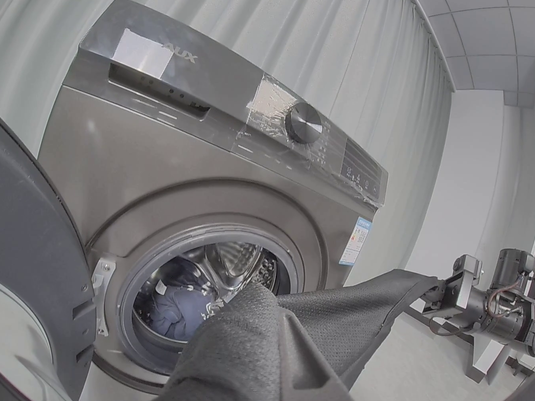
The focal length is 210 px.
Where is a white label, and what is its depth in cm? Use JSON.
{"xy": [362, 226], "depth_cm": 43.3}
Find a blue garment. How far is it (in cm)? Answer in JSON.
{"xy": [177, 314], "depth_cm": 42.9}
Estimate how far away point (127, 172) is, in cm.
20.0
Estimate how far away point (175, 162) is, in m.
0.22
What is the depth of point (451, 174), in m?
1.90
